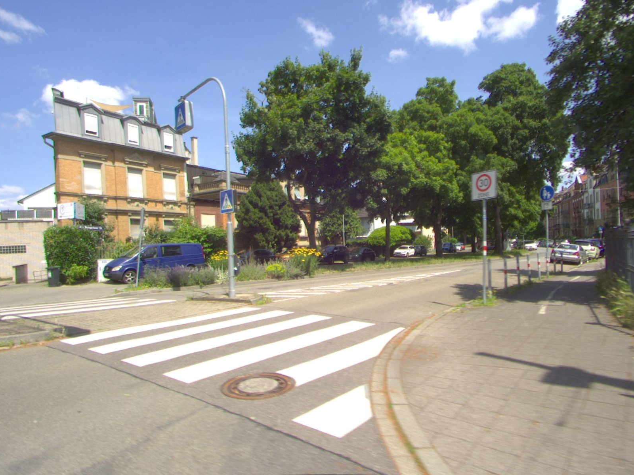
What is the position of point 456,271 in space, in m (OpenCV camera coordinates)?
(7.16, 1.69, 19.75)

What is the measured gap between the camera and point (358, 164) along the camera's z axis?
2160 cm

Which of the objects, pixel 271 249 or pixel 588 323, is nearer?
pixel 588 323

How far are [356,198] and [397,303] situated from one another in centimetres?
1476

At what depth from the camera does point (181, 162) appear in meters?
29.0

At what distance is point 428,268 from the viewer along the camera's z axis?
23572 millimetres

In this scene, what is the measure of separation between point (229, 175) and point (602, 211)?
2936 inches

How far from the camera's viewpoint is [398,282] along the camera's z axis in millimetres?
15607

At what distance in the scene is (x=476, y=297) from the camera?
11.0 metres

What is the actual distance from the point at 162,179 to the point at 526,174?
33293 millimetres

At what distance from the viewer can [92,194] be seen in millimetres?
23783

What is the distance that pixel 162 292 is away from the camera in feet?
47.9

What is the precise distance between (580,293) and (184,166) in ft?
86.4

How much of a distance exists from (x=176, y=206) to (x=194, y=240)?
494 centimetres

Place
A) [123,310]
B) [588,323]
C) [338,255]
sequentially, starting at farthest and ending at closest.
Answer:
[338,255] → [123,310] → [588,323]

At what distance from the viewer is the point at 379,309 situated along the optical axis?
8940mm

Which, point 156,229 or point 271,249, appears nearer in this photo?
point 156,229

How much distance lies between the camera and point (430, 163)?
2397 centimetres

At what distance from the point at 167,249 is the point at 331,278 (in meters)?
10.3

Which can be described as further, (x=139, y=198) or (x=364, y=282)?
(x=139, y=198)

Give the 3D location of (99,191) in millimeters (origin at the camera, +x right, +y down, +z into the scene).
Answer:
(-13288, -2683, 24238)

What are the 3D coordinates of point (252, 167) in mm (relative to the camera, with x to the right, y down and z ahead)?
(-3463, -3605, 21103)

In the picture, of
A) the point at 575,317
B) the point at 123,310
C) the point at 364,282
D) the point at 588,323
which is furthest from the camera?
the point at 364,282
